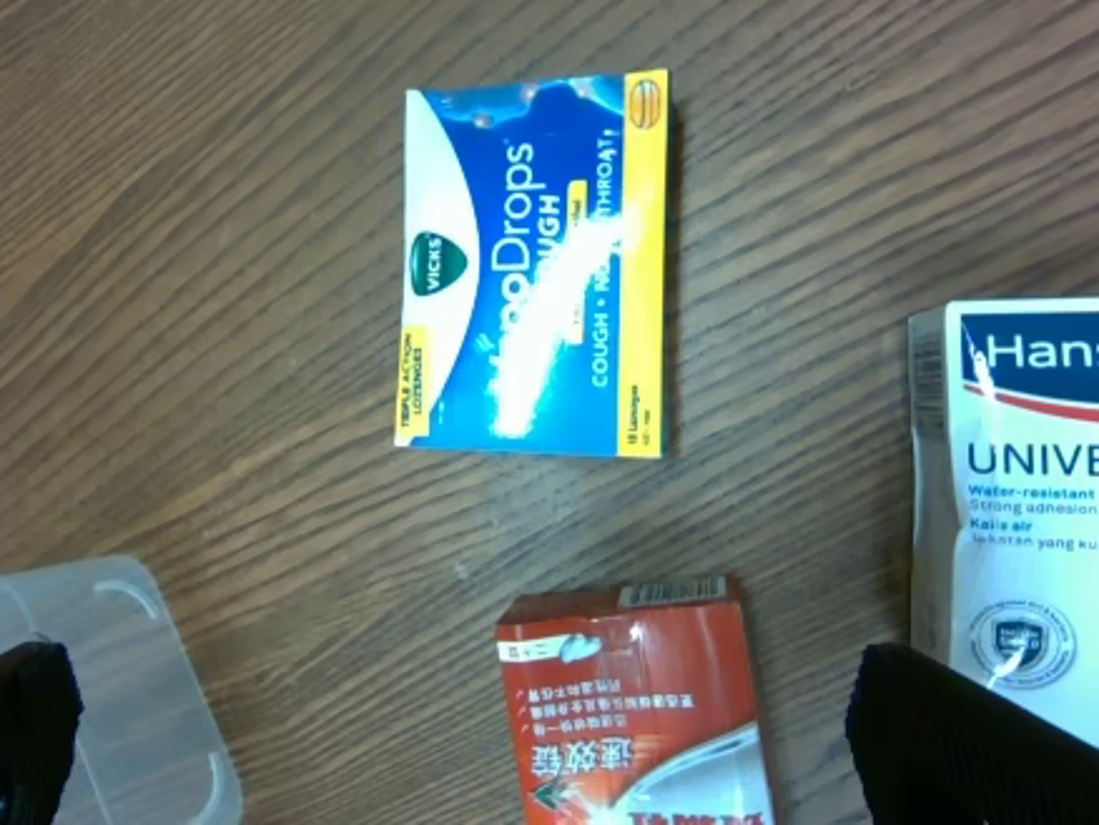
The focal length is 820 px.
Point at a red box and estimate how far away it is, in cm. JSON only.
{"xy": [628, 680], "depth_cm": 22.8}
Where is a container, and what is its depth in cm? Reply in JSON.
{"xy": [104, 610], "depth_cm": 27.3}
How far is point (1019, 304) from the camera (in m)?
0.196
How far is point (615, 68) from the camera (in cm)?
26.3
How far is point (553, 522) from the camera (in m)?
0.267
